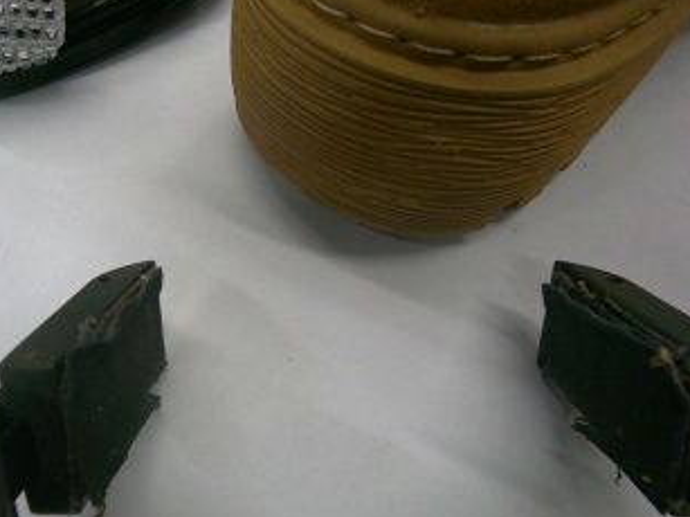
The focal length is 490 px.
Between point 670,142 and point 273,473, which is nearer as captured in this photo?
point 273,473

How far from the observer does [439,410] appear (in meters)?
0.101

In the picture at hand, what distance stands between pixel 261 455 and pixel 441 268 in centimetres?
5.8

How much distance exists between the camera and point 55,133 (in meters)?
0.129

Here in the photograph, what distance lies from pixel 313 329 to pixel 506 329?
4.3cm

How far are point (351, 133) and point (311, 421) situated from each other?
2.22 inches

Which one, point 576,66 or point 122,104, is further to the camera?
point 122,104

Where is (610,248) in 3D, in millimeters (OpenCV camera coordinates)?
(64, -2, 123)

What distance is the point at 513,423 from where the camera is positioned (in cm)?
10.1

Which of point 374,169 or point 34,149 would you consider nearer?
point 374,169

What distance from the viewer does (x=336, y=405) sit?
0.100m

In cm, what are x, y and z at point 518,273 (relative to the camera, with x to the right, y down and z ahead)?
(4.0, 0.3, 11.8)

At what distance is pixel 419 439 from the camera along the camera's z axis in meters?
0.098

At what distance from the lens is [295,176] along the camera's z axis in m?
0.103

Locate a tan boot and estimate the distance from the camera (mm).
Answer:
[439, 115], 79 mm

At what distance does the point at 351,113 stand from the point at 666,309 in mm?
56

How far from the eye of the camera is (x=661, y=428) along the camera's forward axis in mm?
65

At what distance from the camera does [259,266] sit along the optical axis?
114mm
